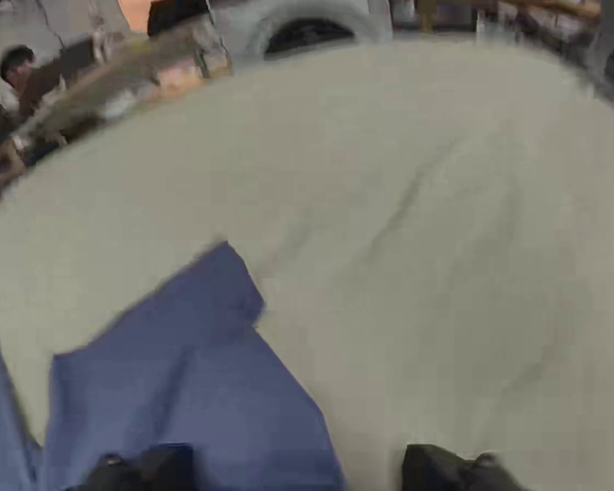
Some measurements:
whats closer to the camera the surface at (541, 445) or the surface at (447, 290)
surface at (541, 445)
Which one is closer to the lens, the spot seen at (198, 402) or the surface at (110, 209), in this image?
spot seen at (198, 402)
Would you say the surface at (310, 312) sits under 30 cm away from the camera? True or false?
true
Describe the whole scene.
A blue piece of cloth lies on a large, pale, slightly wrinkled surface, with two dark gripper tips showing at the bottom edge. Behind it is a cluttered room with a white machine that has a round dark opening, and a person near a dark screen at the upper left. The picture is somewhat blurry.
What depth would a depth sensor at the camera report for the surface at (127, 273)? (in cm) A rough figure will do.
24
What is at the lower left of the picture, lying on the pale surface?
A piece of blue fabric
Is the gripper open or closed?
The gripper is open, with a wide gap between its two dark fingers.
